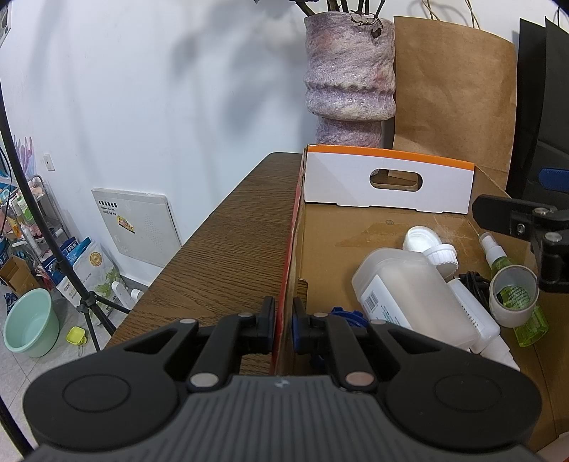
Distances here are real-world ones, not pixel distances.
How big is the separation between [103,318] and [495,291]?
0.810 metres

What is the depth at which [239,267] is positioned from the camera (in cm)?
25.4

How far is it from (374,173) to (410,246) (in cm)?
11.4

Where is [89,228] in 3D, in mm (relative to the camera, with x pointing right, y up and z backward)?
(-921, 44, -1010)

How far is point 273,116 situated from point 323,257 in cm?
34.3

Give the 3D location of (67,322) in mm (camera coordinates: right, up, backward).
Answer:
(-1159, -453, -1011)

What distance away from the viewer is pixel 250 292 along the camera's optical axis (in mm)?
228

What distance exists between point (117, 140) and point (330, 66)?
25.97 inches

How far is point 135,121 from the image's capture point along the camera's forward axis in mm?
578

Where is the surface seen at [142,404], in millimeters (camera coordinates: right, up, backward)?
(-32, -38, -46)

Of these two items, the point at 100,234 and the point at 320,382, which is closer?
the point at 320,382

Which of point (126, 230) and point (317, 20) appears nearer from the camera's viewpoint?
point (317, 20)

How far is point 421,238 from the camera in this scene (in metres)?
0.231

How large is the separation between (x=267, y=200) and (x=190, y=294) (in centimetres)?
17.0

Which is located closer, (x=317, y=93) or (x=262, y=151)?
(x=317, y=93)

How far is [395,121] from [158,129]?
54.1cm

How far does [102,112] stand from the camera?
0.591 metres

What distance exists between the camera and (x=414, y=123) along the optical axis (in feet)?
1.138

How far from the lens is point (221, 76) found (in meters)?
0.453

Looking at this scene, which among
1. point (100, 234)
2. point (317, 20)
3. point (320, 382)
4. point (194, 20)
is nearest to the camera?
point (320, 382)

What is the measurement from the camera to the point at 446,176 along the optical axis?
0.921 ft

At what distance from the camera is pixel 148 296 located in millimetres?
227

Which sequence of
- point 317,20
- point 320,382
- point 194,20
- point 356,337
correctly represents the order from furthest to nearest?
point 194,20
point 317,20
point 356,337
point 320,382
